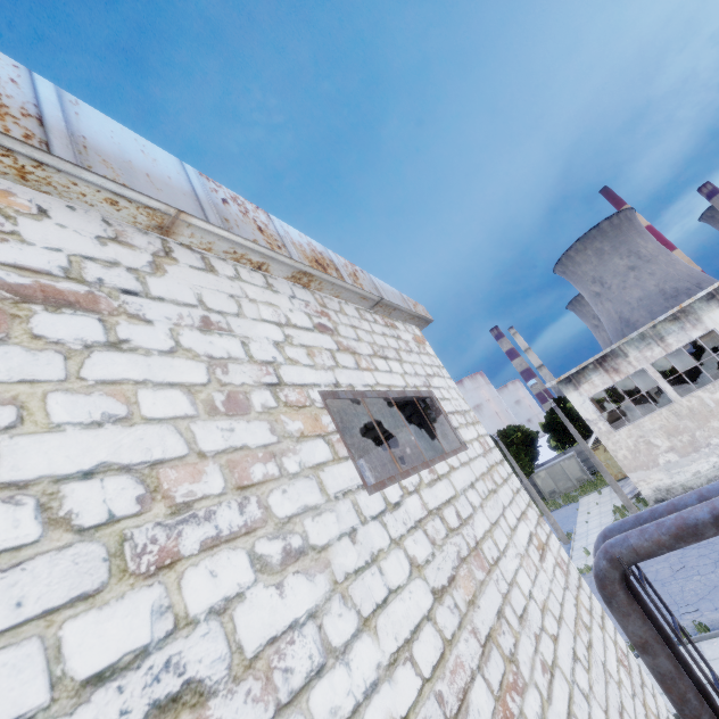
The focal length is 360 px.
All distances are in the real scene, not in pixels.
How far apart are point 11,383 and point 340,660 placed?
215 cm

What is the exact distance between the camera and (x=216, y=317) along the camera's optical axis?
2973mm

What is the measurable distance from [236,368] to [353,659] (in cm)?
200

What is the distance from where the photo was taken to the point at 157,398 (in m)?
2.14

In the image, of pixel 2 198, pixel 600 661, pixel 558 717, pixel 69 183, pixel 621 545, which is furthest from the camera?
pixel 621 545

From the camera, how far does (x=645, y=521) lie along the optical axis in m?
8.39

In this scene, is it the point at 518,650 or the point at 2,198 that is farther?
the point at 518,650

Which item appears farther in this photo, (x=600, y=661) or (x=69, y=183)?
(x=600, y=661)

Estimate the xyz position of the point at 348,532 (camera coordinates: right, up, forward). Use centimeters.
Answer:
(-8, -125, 261)

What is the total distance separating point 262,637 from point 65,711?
78 centimetres

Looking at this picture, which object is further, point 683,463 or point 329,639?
point 683,463

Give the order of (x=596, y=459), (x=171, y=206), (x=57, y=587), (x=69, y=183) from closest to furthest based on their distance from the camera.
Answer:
(x=57, y=587), (x=69, y=183), (x=171, y=206), (x=596, y=459)

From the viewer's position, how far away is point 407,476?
12.3 ft

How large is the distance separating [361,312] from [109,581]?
4.53 meters

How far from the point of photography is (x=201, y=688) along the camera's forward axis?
4.88 ft

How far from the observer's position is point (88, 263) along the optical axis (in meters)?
2.36

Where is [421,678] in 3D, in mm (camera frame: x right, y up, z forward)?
(395, -2036, 2314)

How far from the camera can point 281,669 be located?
5.74 feet

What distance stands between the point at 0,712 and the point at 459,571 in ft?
10.2

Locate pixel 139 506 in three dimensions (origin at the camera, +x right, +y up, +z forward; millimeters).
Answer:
(-1041, -697, 1721)

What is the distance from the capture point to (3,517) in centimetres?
137

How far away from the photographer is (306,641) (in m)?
1.92

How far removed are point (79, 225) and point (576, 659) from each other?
6181mm
